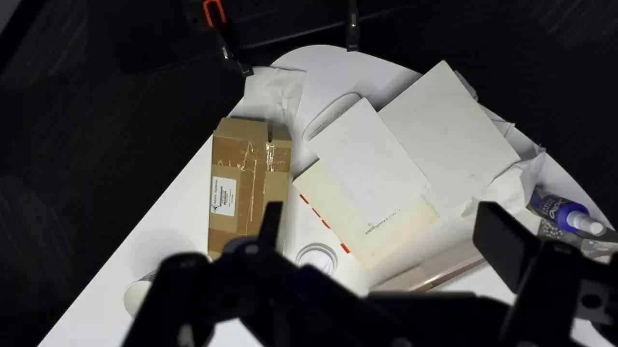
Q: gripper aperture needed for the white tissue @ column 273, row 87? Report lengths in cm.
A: 11.2 cm
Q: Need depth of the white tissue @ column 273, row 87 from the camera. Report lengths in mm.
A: 691 mm
